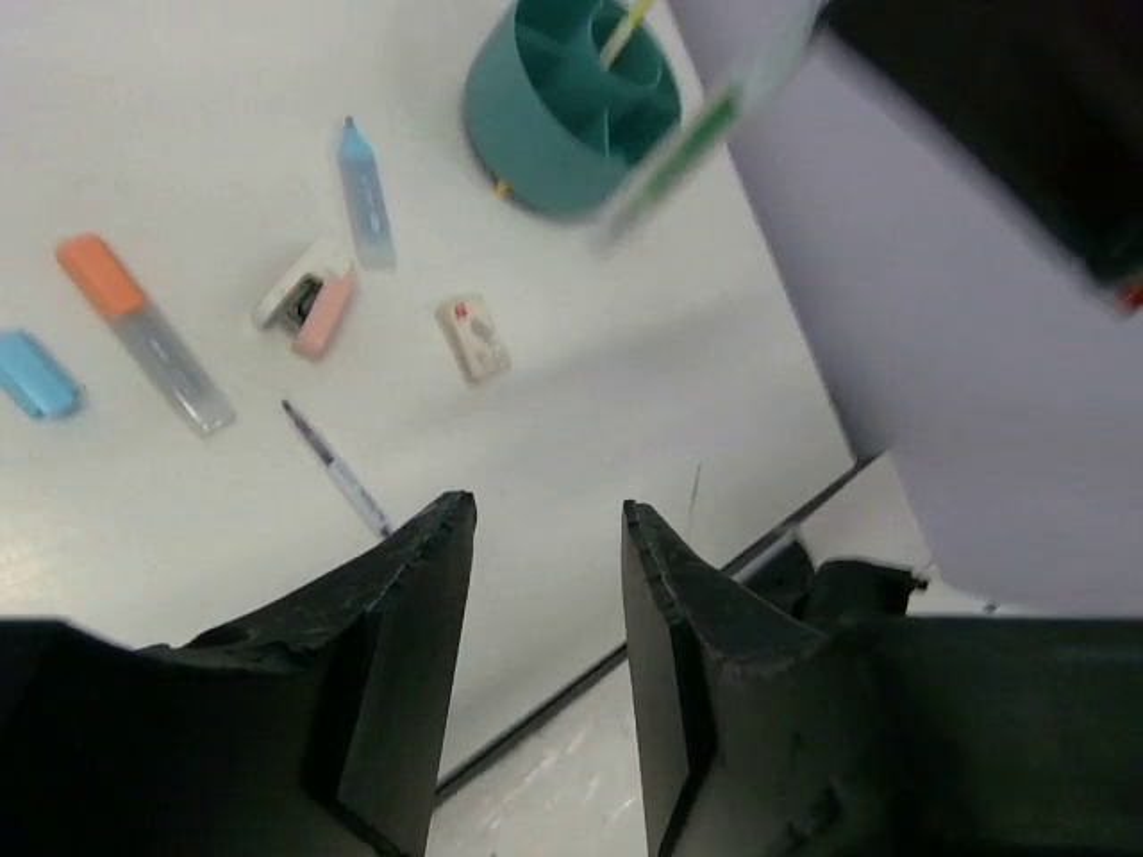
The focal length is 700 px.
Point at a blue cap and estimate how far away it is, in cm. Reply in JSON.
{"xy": [36, 375], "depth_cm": 33.0}
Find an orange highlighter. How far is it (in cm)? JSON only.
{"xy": [143, 331], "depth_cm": 36.3}
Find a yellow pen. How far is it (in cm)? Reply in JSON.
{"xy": [622, 27], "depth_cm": 47.2}
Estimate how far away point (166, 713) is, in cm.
4.6
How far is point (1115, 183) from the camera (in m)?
0.143
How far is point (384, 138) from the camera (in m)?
0.483
